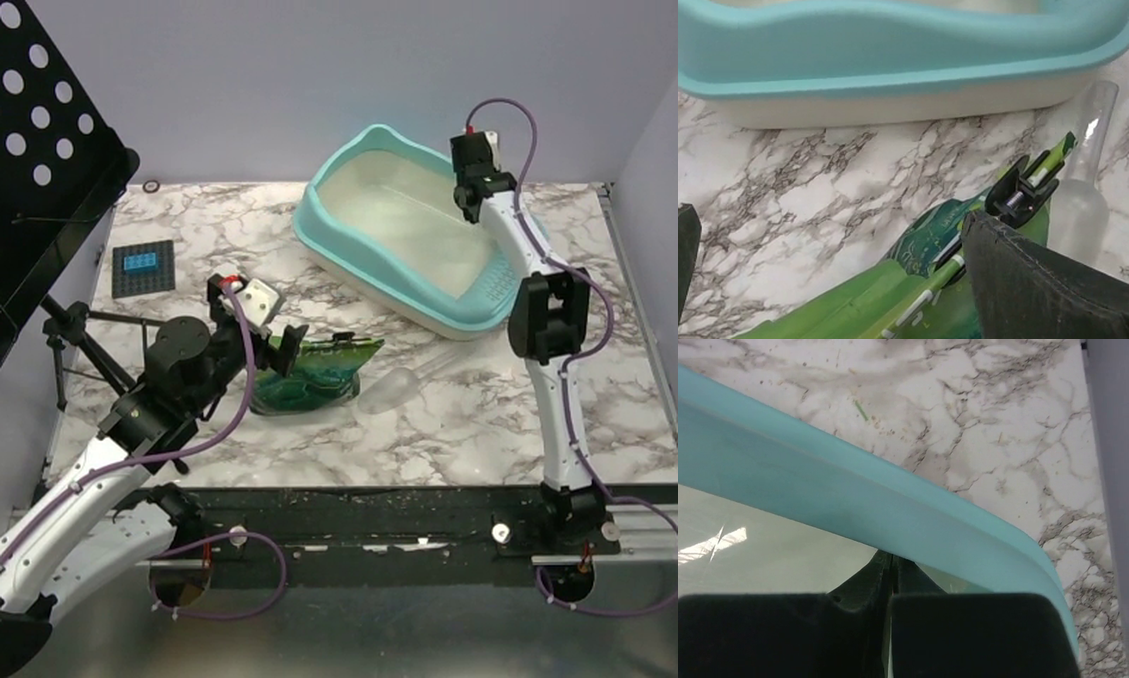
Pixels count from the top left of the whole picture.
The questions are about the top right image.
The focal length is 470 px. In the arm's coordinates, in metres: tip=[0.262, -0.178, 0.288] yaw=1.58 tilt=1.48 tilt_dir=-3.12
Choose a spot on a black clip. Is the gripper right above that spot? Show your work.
Black clip: at (1024, 192)
Going straight down, the gripper lands at: (873, 327)
Error right in the picture ≈ 0.082 m
Error up in the picture ≈ 0.049 m
Picture right, in the arm's axes = (cos(yaw), sin(yaw)) = (cos(1.58), sin(1.58)) = (-0.009, 1.000)
Picture up, in the arm's axes = (-sin(yaw), cos(yaw)) = (-1.000, -0.009)
Move = error right * picture right + error up * picture up = 0.082 * (-0.009, 1.000) + 0.049 * (-1.000, -0.009) = (-0.050, 0.082) m
Target = tip + move = (0.262, -0.178) + (-0.050, 0.082) = (0.212, -0.096) m
Distance to move = sqrt((-0.050)^2 + 0.082^2) = 0.096 m
Lined up (within 0.02 m)? 0.096 >= 0.02, so no
